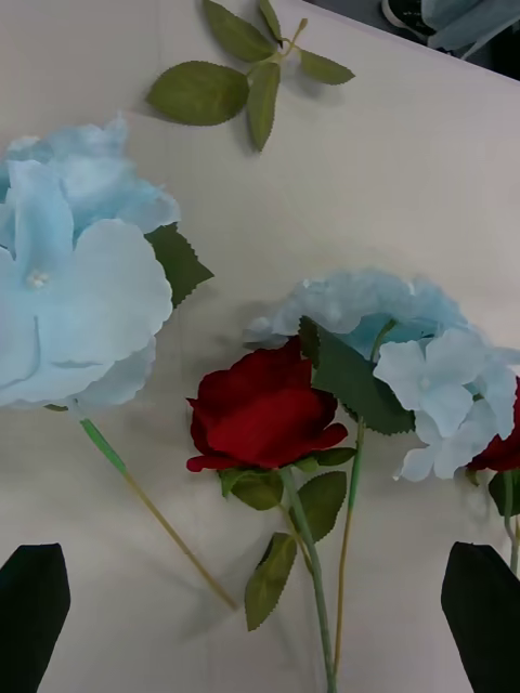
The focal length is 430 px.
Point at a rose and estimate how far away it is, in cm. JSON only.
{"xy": [260, 405], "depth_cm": 20.7}
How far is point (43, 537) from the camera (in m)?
0.22
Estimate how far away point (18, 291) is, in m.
0.11
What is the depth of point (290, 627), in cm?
28.2
